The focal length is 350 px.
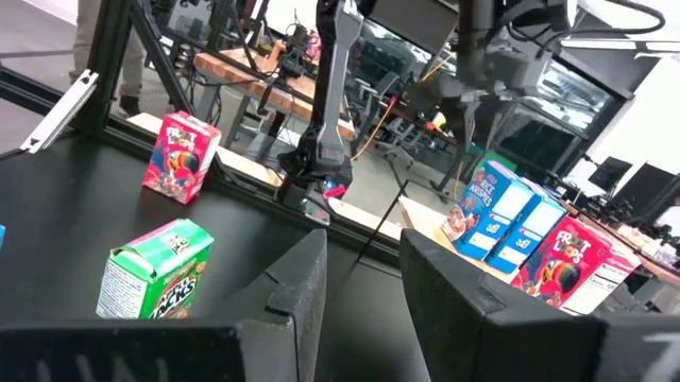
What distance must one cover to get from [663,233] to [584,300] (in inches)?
146.56

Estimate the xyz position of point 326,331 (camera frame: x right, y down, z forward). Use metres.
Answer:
(-0.014, 0.185, 0.442)

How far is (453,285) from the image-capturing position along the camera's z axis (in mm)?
69

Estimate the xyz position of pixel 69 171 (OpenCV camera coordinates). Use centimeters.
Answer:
(-37.5, -2.3, 47.7)

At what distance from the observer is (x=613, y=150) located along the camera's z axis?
159.39 inches

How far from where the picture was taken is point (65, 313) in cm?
31.0

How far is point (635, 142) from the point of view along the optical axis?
3.869m

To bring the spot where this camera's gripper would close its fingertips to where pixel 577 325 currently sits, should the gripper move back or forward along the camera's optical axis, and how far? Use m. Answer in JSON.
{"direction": "back", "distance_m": 0.071}

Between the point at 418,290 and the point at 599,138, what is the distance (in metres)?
5.347

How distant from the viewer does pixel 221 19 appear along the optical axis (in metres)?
1.793

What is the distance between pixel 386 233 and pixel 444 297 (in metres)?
0.642

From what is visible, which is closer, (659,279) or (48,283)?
(48,283)

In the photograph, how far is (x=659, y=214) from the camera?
311.3cm

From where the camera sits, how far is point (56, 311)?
1.012 ft

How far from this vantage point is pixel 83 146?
0.541 m

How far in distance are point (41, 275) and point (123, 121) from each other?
35.5cm

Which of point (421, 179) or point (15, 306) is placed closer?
point (15, 306)

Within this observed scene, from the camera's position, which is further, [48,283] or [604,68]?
[604,68]

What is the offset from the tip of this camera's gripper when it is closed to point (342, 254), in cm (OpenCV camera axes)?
(-0.2, 10.2, 52.1)

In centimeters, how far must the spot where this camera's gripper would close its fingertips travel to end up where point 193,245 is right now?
21.6

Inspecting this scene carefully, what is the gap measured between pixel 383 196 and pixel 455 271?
10.946ft

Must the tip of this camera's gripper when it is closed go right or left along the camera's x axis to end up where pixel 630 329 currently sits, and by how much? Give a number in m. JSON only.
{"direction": "right", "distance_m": 0.020}

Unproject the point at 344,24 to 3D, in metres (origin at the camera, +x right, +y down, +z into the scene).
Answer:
(0.012, -0.280, 0.591)

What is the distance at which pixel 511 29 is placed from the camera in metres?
0.422

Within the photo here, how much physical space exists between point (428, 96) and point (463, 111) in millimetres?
56

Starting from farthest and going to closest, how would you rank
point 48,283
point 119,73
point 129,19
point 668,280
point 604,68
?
point 604,68 > point 668,280 > point 119,73 > point 129,19 > point 48,283

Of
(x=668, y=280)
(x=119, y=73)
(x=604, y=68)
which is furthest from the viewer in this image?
(x=604, y=68)
